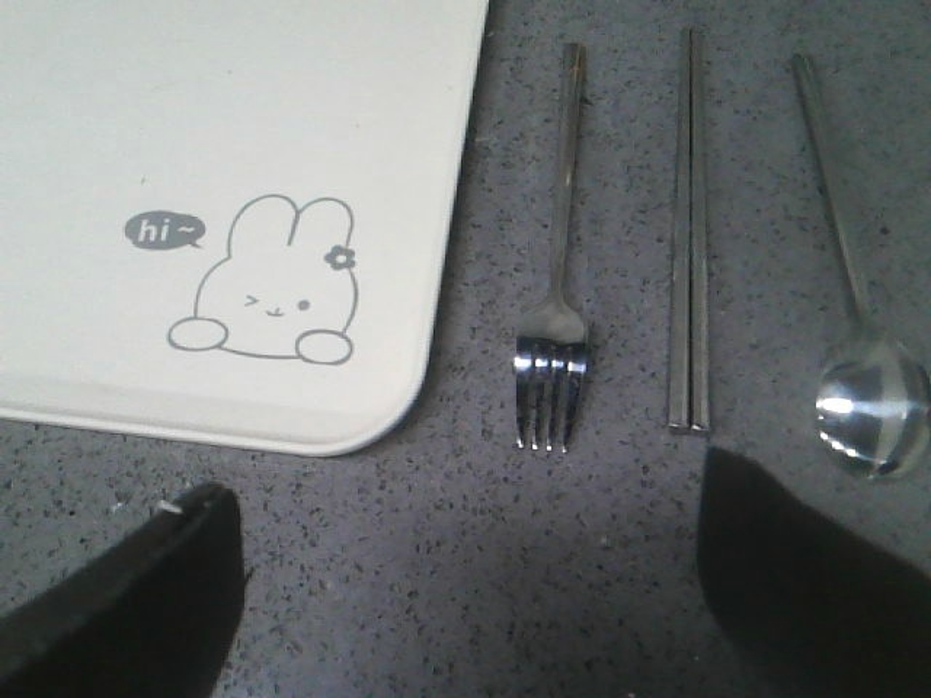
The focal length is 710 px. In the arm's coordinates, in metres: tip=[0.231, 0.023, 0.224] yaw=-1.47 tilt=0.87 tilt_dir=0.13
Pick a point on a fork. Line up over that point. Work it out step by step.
Fork: pixel (550, 359)
Going straight down, the gripper lands at: (494, 622)
Error right in the image ≈ 0.023 m
Error up in the image ≈ 0.084 m
Image right, in the arm's axes = (cos(yaw), sin(yaw)) = (cos(-1.47), sin(-1.47)) = (0.101, -0.995)
Image up, in the arm's axes = (-sin(yaw), cos(yaw)) = (0.995, 0.101)
Move = error right × image right + error up × image up = 0.023 × (0.101, -0.995) + 0.084 × (0.995, 0.101) = (0.086, -0.014) m
Goal = tip + move = (0.231, 0.023) + (0.086, -0.014) = (0.317, 0.009) m
Distance to move = √(0.086² + (-0.014)²) = 0.087 m
Lined up before the move (within 0.02 m)? 0.087 ≥ 0.02, so no
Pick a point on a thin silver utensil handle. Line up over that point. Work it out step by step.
Thin silver utensil handle: pixel (573, 51)
Going straight down, the gripper lands at: (494, 622)
Error right in the image ≈ 0.044 m
Error up in the image ≈ 0.232 m
Image right, in the arm's axes = (cos(yaw), sin(yaw)) = (cos(-1.47), sin(-1.47)) = (0.101, -0.995)
Image up, in the arm's axes = (-sin(yaw), cos(yaw)) = (0.995, 0.101)
Move = error right × image right + error up × image up = 0.044 × (0.101, -0.995) + 0.232 × (0.995, 0.101) = (0.235, -0.020) m
Goal = tip + move = (0.231, 0.023) + (0.235, -0.020) = (0.466, 0.003) m
Distance to move = √(0.235² + (-0.020)²) = 0.236 m
Lined up before the move (within 0.02 m)? 0.236 ≥ 0.02, so no
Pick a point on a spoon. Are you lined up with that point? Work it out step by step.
Spoon: pixel (874, 391)
Going straight down, the gripper lands at: (494, 622)
Error right in the image ≈ 0.131 m
Error up in the image ≈ 0.069 m
Image right, in the arm's axes = (cos(yaw), sin(yaw)) = (cos(-1.47), sin(-1.47)) = (0.101, -0.995)
Image up, in the arm's axes = (-sin(yaw), cos(yaw)) = (0.995, 0.101)
Move = error right × image right + error up × image up = 0.131 × (0.101, -0.995) + 0.069 × (0.995, 0.101) = (0.082, -0.123) m
Goal = tip + move = (0.231, 0.023) + (0.082, -0.123) = (0.313, -0.100) m
Distance to move = √(0.082² + (-0.123)²) = 0.148 m
Lined up (within 0.02 m)? 0.148 ≥ 0.02, so no
